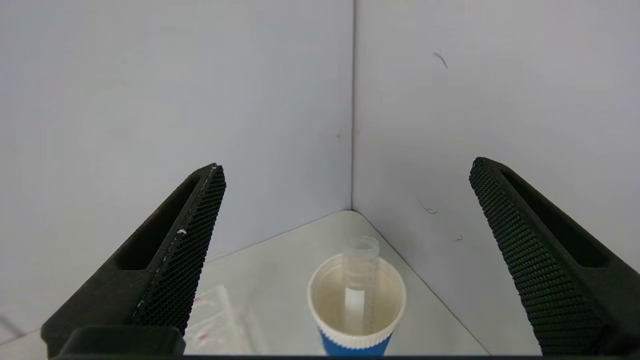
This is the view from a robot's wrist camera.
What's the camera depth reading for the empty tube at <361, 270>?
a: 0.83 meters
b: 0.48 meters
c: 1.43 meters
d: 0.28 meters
d
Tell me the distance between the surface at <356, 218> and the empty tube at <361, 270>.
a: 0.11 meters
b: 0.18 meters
b
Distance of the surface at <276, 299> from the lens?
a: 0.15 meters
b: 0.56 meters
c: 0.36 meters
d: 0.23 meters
c
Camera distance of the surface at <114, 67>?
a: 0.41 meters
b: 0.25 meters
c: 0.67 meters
b
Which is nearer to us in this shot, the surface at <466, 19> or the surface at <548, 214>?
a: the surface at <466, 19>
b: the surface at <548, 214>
b
